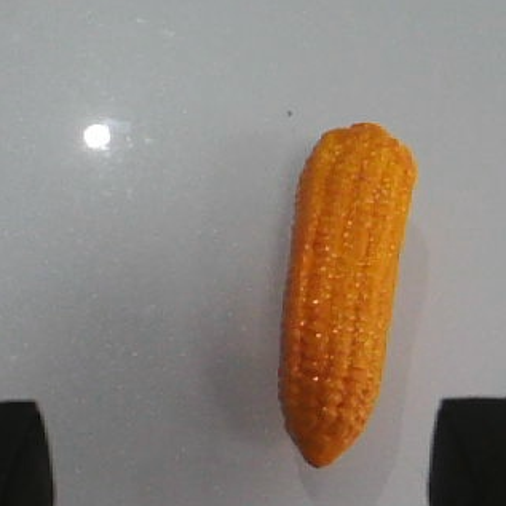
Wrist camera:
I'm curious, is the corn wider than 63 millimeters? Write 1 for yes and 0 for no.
0
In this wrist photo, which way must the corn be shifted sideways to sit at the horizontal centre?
Left
